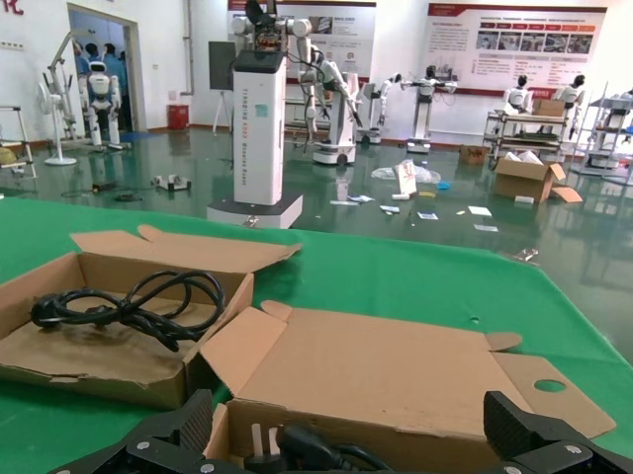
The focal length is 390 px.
viewer distance to point [43, 126] (m): 4.9
farther item, point [533, 143] vs point [147, 128]: point [147, 128]
point [187, 195] range from camera (m): 3.8
